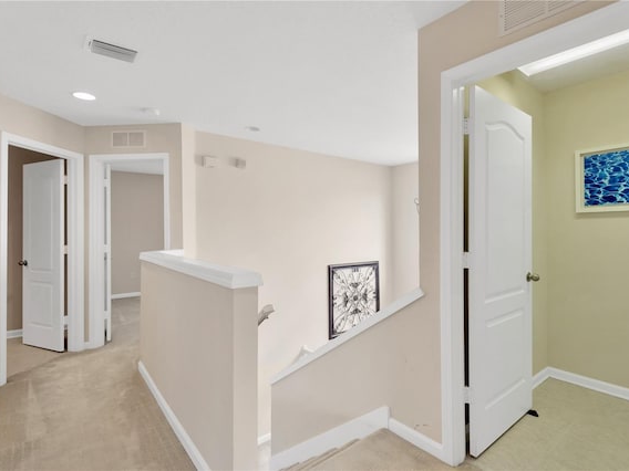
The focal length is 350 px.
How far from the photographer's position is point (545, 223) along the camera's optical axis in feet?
8.90

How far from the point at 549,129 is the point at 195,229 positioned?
142 inches

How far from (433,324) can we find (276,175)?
11.9 feet

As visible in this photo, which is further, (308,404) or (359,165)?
(359,165)

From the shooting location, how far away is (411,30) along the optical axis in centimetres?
198

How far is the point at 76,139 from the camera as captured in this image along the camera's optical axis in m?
3.86

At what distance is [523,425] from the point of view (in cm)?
210

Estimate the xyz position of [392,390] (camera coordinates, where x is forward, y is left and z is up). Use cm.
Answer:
(199, -45, -88)

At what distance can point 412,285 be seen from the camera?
617 centimetres

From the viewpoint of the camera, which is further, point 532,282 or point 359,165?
point 359,165

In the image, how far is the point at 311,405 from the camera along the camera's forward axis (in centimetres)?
246

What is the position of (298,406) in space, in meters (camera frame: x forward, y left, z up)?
(2.57, 0.11, -1.25)

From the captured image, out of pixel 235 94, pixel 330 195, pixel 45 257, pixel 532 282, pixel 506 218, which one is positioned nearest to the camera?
pixel 506 218

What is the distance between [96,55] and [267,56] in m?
1.11

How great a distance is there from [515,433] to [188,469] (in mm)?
1917

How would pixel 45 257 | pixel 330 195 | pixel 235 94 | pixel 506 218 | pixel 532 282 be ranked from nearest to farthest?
pixel 506 218, pixel 532 282, pixel 235 94, pixel 45 257, pixel 330 195

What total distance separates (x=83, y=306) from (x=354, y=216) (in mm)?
3959

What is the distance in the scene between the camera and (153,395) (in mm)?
2876

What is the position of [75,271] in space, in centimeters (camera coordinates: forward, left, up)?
(389, 257, -39)

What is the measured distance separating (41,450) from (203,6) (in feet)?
9.06

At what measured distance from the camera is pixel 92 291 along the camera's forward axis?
13.1ft

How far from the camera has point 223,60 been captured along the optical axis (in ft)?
7.86

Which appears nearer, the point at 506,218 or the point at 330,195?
the point at 506,218
